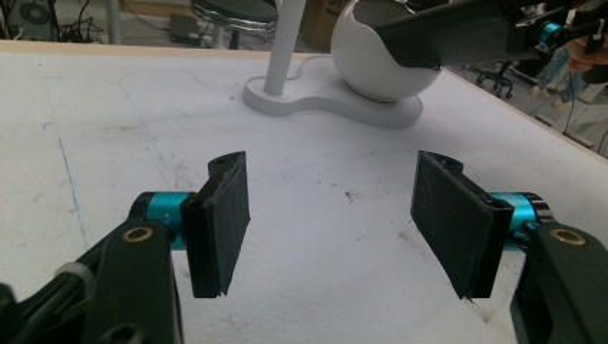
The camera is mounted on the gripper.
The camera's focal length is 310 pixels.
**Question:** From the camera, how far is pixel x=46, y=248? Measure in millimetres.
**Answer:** Pixel x=46, y=248 sits about 150mm away.

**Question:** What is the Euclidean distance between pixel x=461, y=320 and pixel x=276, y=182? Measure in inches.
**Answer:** Estimated: 5.9in.

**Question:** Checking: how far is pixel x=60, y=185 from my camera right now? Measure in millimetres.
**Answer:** Roughly 180mm.

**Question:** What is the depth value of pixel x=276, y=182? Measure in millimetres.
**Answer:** The depth is 235mm.

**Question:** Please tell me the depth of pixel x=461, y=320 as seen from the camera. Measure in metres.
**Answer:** Somewhere near 0.186m.

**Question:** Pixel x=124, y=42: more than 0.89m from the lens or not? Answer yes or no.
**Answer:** yes

